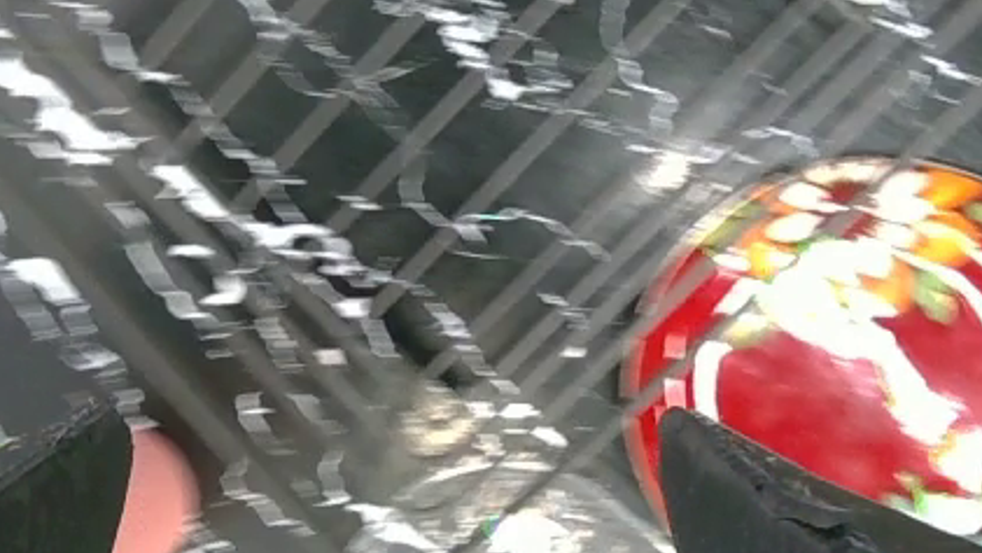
(1) Estimate the straight-line distance from the gripper tips to the red floral plate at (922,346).
A) 9.3 inches B) 4.3 inches
Solution: A
